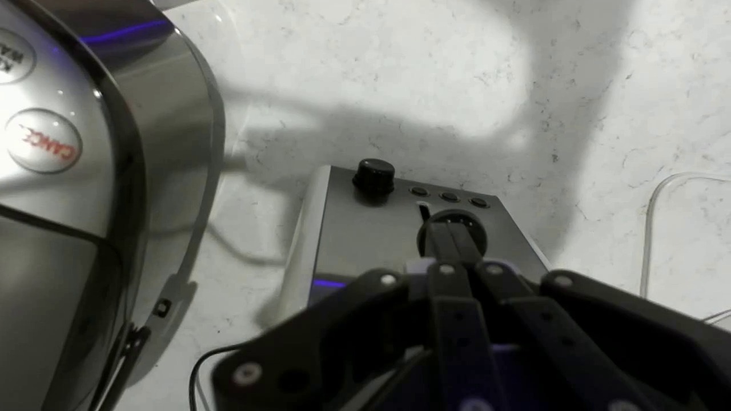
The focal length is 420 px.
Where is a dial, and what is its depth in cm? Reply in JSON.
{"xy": [373, 177], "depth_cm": 27.9}
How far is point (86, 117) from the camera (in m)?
0.157
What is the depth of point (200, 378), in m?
0.438
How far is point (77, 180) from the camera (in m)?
0.158
